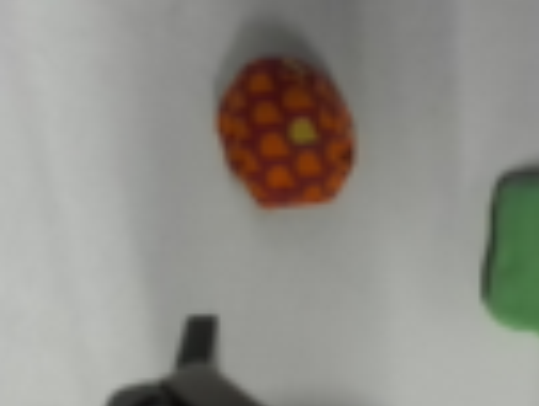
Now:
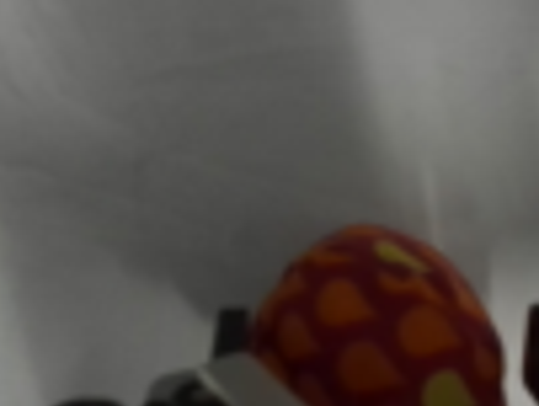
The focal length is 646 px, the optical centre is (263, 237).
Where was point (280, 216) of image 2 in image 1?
[245, 50]
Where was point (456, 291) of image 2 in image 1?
[318, 83]
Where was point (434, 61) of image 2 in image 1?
out of view
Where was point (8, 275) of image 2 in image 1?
[95, 65]
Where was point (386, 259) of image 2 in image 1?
[286, 65]
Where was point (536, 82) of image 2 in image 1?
out of view
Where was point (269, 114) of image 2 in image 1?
out of view
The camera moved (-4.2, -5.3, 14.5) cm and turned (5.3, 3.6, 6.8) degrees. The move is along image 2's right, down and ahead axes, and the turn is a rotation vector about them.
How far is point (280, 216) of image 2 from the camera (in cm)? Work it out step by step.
In image 1: (245, 50)
Lens distortion: small
With the camera's turn undone = (245, 50) rotated by (-5.3, -3.6, -6.8) degrees = (187, 118)
Parallax in y = 118 - 216 = -98 px
Pixels from centre = 118 - 237 = -119 px
Depth = (focal length * move down - pixels from centre * move ahead) / parallax = (646 * (-5.3) - (-119) * 14.5) / (-98) = (-3423.8 - (-1725.5)) / (-98) = -1698.3 / (-98) = 17.3 cm
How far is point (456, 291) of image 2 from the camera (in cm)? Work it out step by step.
In image 1: (318, 83)
Lens distortion: small
With the camera's turn undone = (318, 83) rotated by (-5.3, -3.6, -6.8) degrees = (262, 142)
Parallax in x = 262 - 456 = -194 px
Pixels from centre = 262 - 263 = -1 px
Depth = (focal length * move right - pixels from centre * move ahead) / parallax = (646 * (-4.2) - (-1) * 14.5) / (-194) = (-2713.2 - (-14.5)) / (-194) = -2698.7 / (-194) = 13.9 cm
